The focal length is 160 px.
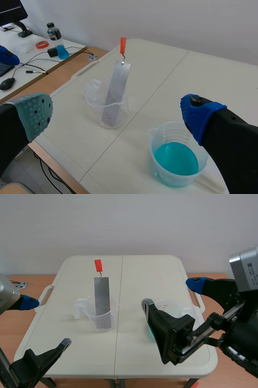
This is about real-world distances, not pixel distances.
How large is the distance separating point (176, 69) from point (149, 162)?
1.043ft

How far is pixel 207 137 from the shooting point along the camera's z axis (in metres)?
0.090

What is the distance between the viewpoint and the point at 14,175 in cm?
128.5

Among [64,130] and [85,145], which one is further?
[64,130]

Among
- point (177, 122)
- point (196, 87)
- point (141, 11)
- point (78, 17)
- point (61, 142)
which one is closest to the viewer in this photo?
point (177, 122)

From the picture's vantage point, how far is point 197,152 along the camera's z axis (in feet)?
0.924

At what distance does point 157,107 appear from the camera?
1.349ft

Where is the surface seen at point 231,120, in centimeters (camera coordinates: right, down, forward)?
(4.8, 1.1, 7.4)

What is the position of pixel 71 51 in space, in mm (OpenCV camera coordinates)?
(-414, -310, 1094)

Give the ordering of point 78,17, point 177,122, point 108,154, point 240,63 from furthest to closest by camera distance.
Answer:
point 78,17 > point 240,63 > point 108,154 > point 177,122

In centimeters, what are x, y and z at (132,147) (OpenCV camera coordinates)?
(0.3, 11.0, 33.9)

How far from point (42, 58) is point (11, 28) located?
0.825 meters

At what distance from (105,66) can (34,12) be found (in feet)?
3.861

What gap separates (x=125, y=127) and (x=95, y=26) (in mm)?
828

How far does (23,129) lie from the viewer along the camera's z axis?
85 mm

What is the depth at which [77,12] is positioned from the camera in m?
1.003

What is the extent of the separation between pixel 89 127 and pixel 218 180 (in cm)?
28.9

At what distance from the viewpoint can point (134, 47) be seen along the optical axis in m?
0.639

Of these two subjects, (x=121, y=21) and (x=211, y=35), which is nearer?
(x=211, y=35)

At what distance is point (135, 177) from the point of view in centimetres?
29.5

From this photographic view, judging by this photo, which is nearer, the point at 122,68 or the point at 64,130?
the point at 122,68

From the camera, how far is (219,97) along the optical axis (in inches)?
16.30

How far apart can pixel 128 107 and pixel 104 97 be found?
6.6 centimetres
